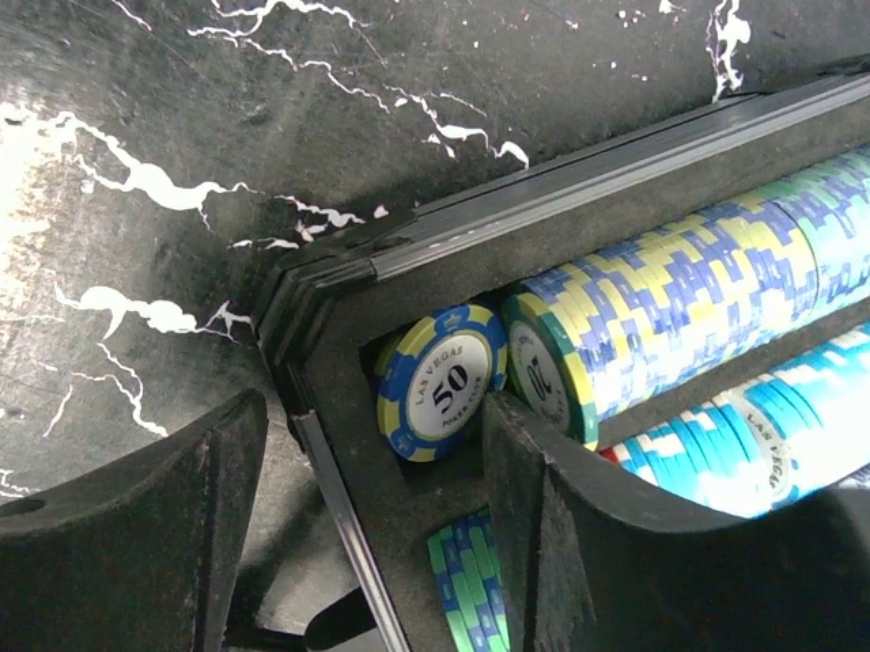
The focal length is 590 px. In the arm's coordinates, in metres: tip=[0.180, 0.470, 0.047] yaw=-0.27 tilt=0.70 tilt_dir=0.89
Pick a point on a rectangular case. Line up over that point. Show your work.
Rectangular case: at (397, 268)
Going straight down, the gripper lands at: (369, 401)
Gap right in the picture ≈ 0.000 m
Gap up in the picture ≈ 0.036 m
Picture right, in the arm's axes = (cos(yaw), sin(yaw)) = (cos(-0.27), sin(-0.27)) = (0.964, -0.267)
Picture up, in the arm's axes = (-sin(yaw), cos(yaw)) = (0.267, 0.964)
Move = gap right × picture right + gap up × picture up = 0.000 × (0.964, -0.267) + 0.036 × (0.267, 0.964) = (0.010, 0.035) m
Goal = tip + move = (0.180, 0.470) + (0.010, 0.035) = (0.190, 0.505) m
Length of the move = √(0.010² + 0.035²) = 0.036 m
Lined up before the move (within 0.02 m)? 0.036 ≥ 0.02, so no
